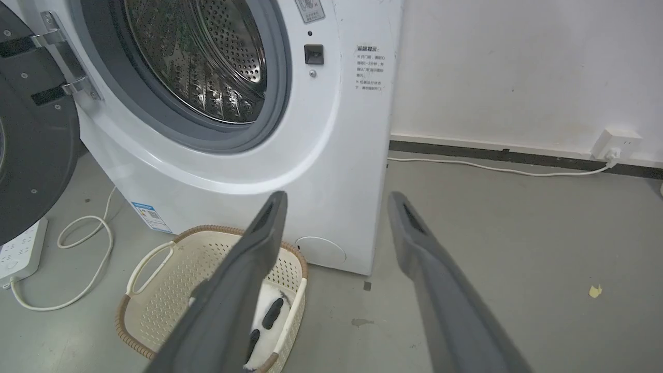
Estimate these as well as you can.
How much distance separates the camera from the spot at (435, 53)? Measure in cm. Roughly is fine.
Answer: Estimated at 71cm.
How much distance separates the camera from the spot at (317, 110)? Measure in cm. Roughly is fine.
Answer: Estimated at 34cm.
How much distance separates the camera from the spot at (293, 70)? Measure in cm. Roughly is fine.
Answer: Estimated at 32cm.
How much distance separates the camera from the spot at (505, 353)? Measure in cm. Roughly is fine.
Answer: Estimated at 5cm.
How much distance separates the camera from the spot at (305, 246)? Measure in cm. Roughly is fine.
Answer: Estimated at 54cm.
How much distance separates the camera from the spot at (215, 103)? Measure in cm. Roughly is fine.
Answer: Estimated at 55cm.
